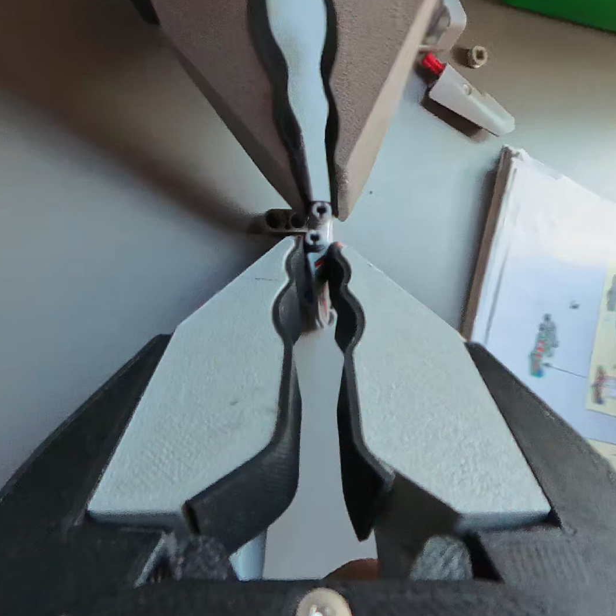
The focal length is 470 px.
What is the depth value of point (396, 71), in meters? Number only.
0.108
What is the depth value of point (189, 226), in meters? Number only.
0.145
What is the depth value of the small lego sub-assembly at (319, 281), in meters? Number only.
0.142
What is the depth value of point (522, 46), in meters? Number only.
0.194
